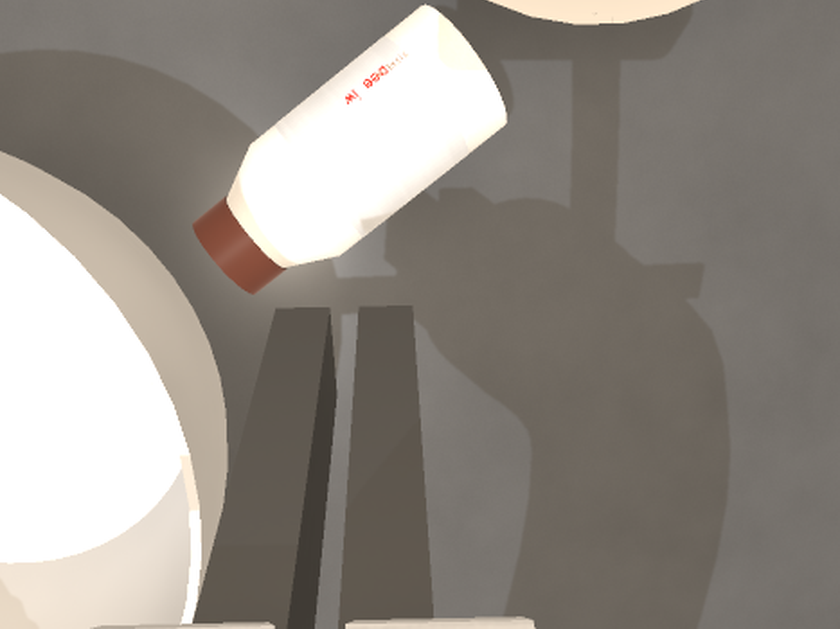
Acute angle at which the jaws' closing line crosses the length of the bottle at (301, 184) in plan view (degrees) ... 37
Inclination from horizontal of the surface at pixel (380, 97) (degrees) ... 19
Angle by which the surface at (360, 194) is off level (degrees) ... 29
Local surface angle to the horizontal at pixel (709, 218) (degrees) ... 0
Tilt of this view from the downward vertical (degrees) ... 13
